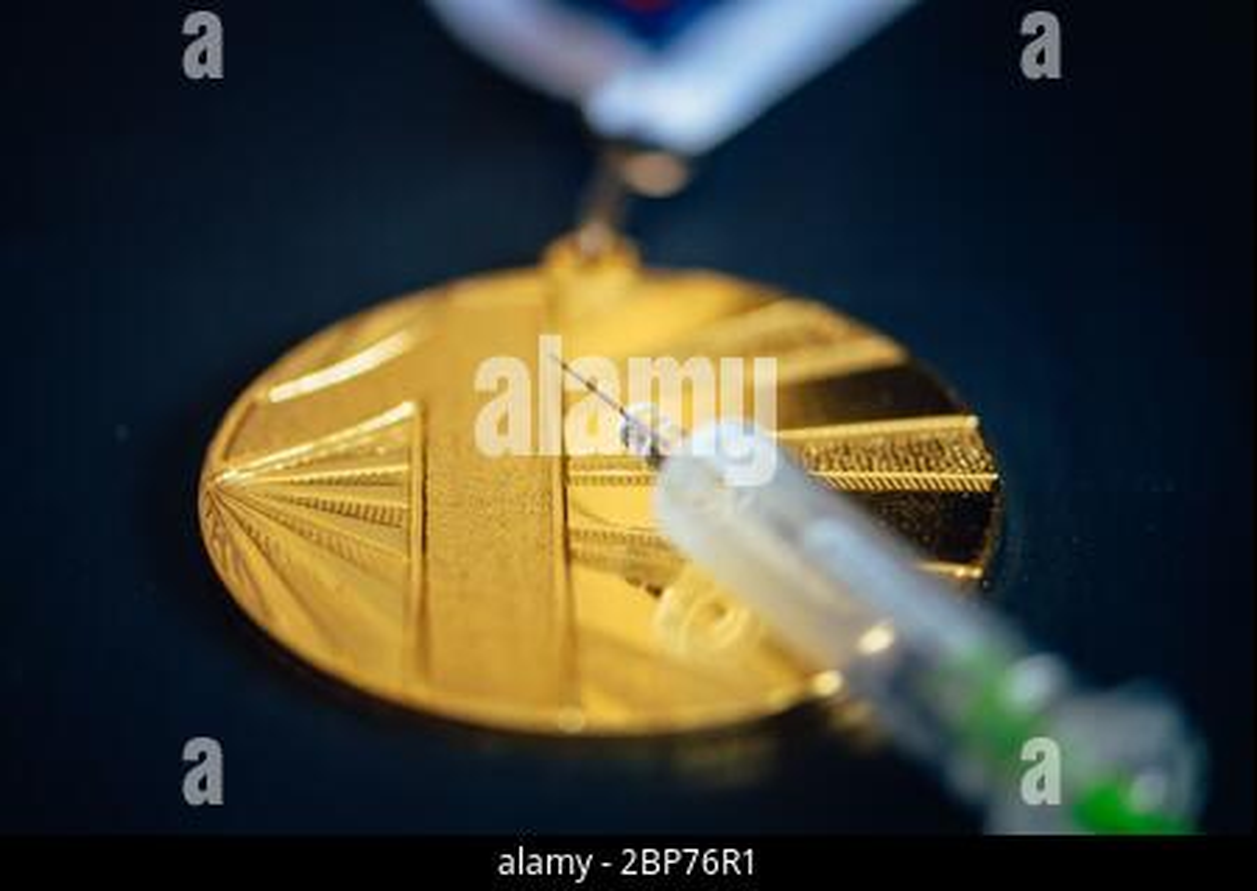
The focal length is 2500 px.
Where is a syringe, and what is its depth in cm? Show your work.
Position in the image: (914, 643)
Edges: (562, 364), (1188, 828)
Span in pixels = √((1188 - 562)² + (828 - 364)²) = 779 px
Real span ≈ 4.6 cm
Distance from the camera = focal length × real span / span in pixels = 2500 × 4.6 / 779 = 14.8 cm
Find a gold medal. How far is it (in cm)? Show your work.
Position in the image: (554, 532)
Edges: (208, 532), (990, 459)
Span in pixels = √((990 - 208)² + (532 - 459)²) = 785 px
Real span ≈ 5.0 cm
Distance from the camera = focal length × real span / span in pixels = 2500 × 5.0 / 785 = 15.9 cm
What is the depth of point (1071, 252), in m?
0.184
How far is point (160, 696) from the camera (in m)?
0.150
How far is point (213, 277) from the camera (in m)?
0.179
